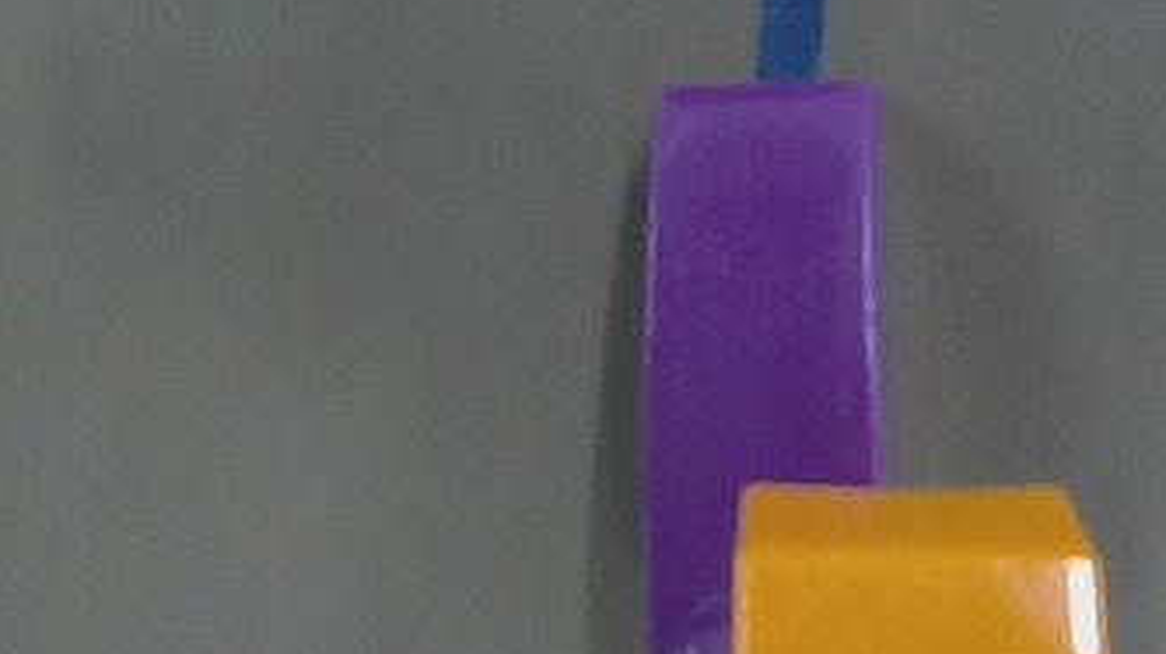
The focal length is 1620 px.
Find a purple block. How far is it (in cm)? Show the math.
Pixel: (761, 389)
Edges: (646, 461), (880, 461)
Apparent span = 880 - 646 = 234 px
Actual span ≈ 3.1 cm
Depth = focal length × actual span / apparent span = 1620 × 3.1 / 234 = 21.5 cm
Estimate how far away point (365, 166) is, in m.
0.252
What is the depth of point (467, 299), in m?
0.250
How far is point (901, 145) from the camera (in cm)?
24.3
